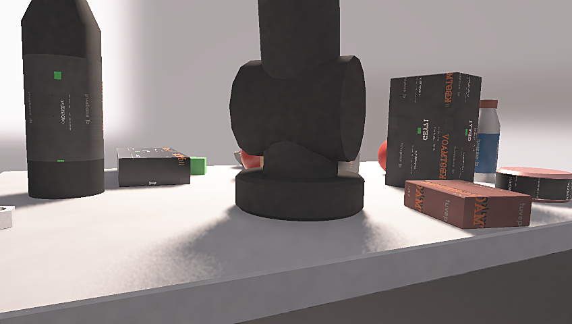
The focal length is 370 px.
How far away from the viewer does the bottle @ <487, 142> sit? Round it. Roughly 0.60 m
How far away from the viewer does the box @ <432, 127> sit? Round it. Roughly 0.49 m
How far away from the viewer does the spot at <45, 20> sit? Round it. Roughly 0.38 m
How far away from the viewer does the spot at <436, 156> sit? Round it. Roughly 0.48 m
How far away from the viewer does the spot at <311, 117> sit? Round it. Roughly 0.33 m
